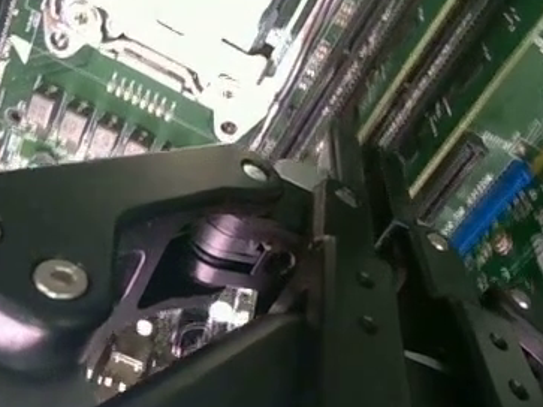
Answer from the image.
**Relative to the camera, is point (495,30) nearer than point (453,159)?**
yes

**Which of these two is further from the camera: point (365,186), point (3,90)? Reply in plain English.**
It would be point (3,90).

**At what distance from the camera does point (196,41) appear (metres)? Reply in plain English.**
Its depth is about 0.169 m.

